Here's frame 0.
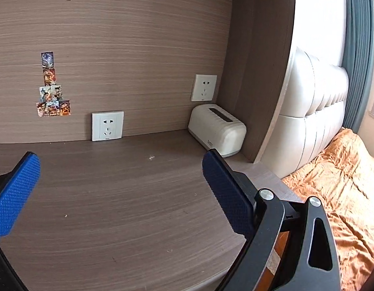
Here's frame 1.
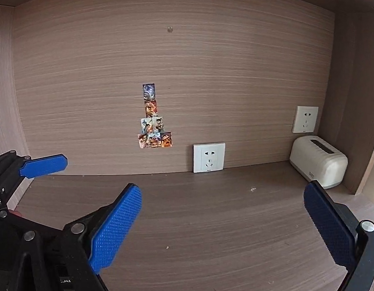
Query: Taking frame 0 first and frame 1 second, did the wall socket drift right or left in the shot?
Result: right
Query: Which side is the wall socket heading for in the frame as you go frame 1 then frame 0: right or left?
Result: left
